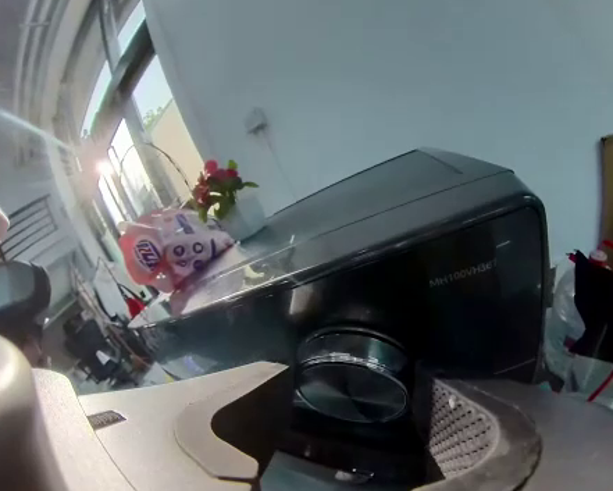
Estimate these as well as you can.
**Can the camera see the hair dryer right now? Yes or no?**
No

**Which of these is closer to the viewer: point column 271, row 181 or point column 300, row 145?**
Point column 300, row 145

